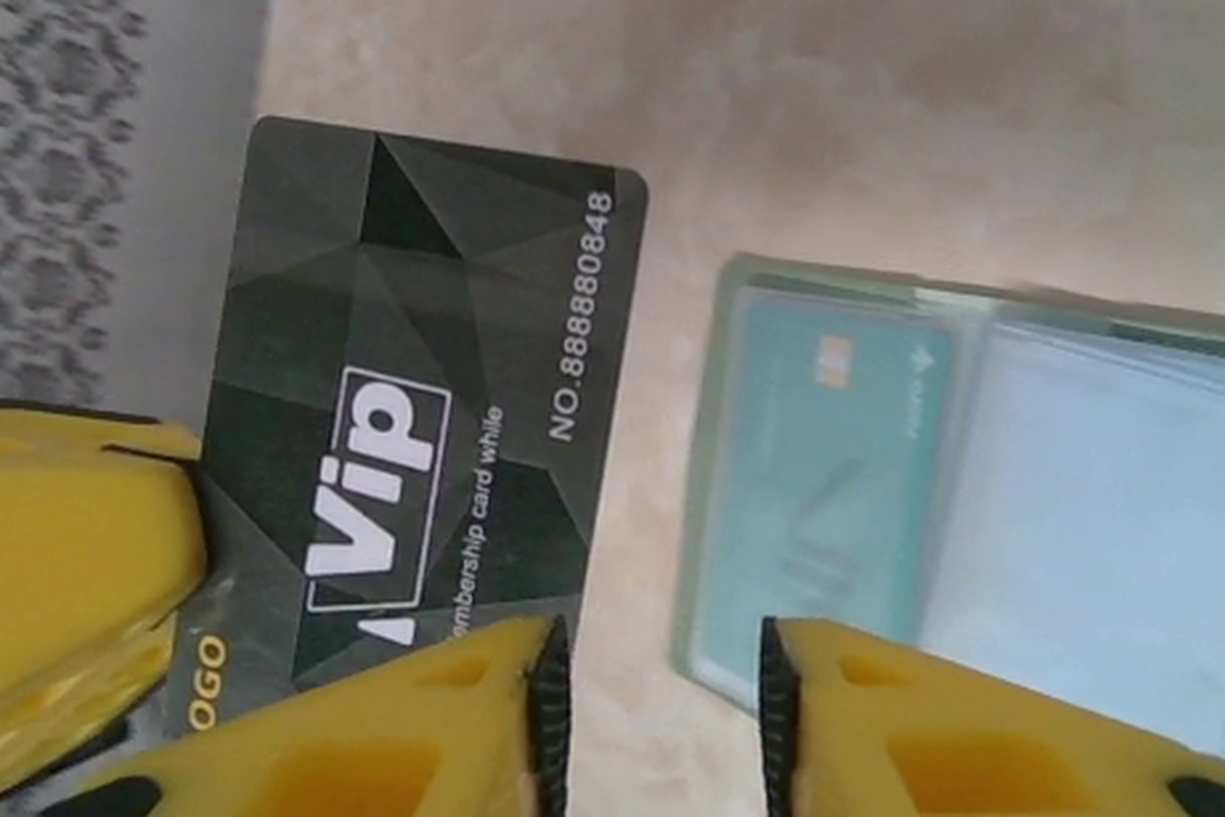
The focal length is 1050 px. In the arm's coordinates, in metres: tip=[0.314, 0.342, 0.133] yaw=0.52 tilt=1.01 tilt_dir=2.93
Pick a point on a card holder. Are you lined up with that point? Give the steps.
Card holder: at (1154, 515)
Where the gripper would land, going straight down: (1204, 559)
Offset right in the image ≈ -0.007 m
Offset up in the image ≈ 0.006 m
Image right, in the arm's axes = (cos(yaw), sin(yaw)) = (cos(0.52), sin(0.52)) = (0.868, 0.497)
Image up, in the arm's axes = (-sin(yaw), cos(yaw)) = (-0.497, 0.868)
Move = offset right · image right + offset up · image up = -0.007 · (0.868, 0.497) + 0.006 · (-0.497, 0.868) = (-0.009, 0.002) m
Goal = tip + move = (0.314, 0.342) + (-0.009, 0.002) = (0.305, 0.344) m
Distance to move = √((-0.009)² + 0.002²) = 0.009 m
Lined up (within 0.02 m)? 0.009 < 0.02, so yes
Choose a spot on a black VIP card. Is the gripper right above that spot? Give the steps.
Black VIP card: at (420, 383)
Where the gripper would land, going straight down: (1204, 559)
Offset right in the image ≈ -0.034 m
Offset up in the image ≈ 0.027 m
Image right, in the arm's axes = (cos(yaw), sin(yaw)) = (cos(0.52), sin(0.52)) = (0.868, 0.497)
Image up, in the arm's axes = (-sin(yaw), cos(yaw)) = (-0.497, 0.868)
Move = offset right · image right + offset up · image up = -0.034 · (0.868, 0.497) + 0.027 · (-0.497, 0.868) = (-0.043, 0.007) m
Goal = tip + move = (0.314, 0.342) + (-0.043, 0.007) = (0.271, 0.349) m
Distance to move = √((-0.043)² + 0.007²) = 0.044 m
Lined up (within 0.02 m)? 0.044 ≥ 0.02, so no
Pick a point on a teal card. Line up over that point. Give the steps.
Teal card: at (820, 478)
Where the gripper would land, going straight down: (1204, 559)
Offset right in the image ≈ -0.079 m
Offset up in the image ≈ 0.011 m
Image right, in the arm's axes = (cos(yaw), sin(yaw)) = (cos(0.52), sin(0.52)) = (0.868, 0.497)
Image up, in the arm's axes = (-sin(yaw), cos(yaw)) = (-0.497, 0.868)
Move = offset right · image right + offset up · image up = -0.079 · (0.868, 0.497) + 0.011 · (-0.497, 0.868) = (-0.074, -0.030) m
Goal = tip + move = (0.314, 0.342) + (-0.074, -0.030) = (0.240, 0.312) m
Distance to move = √((-0.074)² + (-0.030)²) = 0.080 m
Already lined up (within 0.02 m)? 0.080 ≥ 0.02, so no
